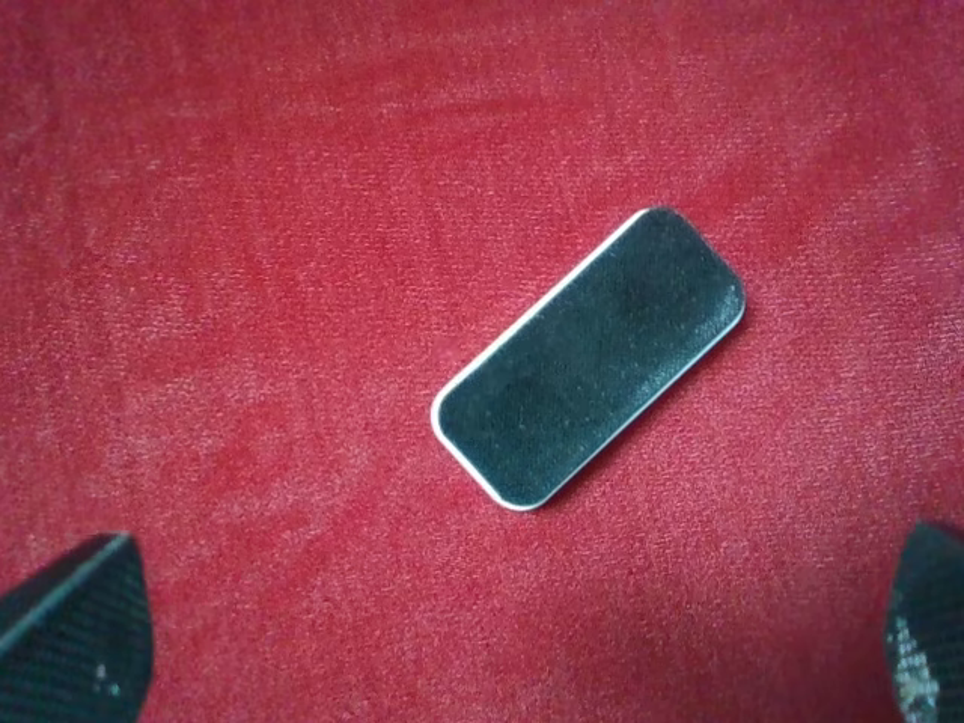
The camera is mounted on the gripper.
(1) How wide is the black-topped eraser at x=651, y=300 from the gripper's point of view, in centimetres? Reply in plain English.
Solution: The width across the black-topped eraser at x=651, y=300 works out to 5.6 cm.
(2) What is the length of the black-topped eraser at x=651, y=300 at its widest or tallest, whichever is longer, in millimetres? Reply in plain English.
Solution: The estimated length of the black-topped eraser at x=651, y=300 is 124 mm.
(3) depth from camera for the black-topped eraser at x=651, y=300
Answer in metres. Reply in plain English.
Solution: The black-topped eraser at x=651, y=300 has a depth from the camera of 0.346 m.
